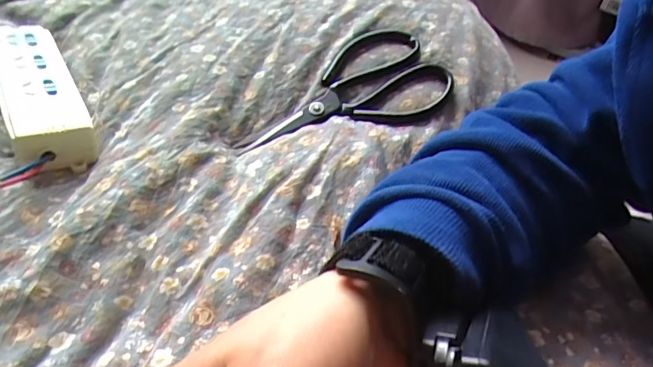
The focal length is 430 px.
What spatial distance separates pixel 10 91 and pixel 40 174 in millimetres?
72

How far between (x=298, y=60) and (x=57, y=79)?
0.196m

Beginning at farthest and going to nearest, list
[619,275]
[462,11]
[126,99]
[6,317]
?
[462,11], [126,99], [619,275], [6,317]

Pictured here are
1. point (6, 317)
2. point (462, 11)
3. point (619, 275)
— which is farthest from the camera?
point (462, 11)

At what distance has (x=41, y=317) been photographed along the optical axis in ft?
0.811

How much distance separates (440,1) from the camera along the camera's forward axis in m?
0.431

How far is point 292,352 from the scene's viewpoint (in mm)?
142

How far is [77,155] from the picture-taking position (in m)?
0.319

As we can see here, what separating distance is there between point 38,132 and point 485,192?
11.60 inches

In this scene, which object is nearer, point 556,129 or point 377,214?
point 377,214

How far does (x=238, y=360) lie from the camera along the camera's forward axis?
0.144m

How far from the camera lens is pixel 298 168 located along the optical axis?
29.7 centimetres

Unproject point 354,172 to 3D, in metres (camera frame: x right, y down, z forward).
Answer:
(0.019, -0.008, 0.298)

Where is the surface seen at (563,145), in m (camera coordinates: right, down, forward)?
(0.141, -0.023, 0.257)

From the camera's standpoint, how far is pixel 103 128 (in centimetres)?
34.9

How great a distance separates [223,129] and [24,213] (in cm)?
14.3

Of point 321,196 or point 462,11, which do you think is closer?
point 321,196

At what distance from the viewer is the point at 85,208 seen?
27.9cm

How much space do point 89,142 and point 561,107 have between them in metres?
0.330

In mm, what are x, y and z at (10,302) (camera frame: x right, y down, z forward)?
(-180, 68, 245)

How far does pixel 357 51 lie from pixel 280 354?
0.950 feet

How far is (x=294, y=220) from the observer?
0.910ft
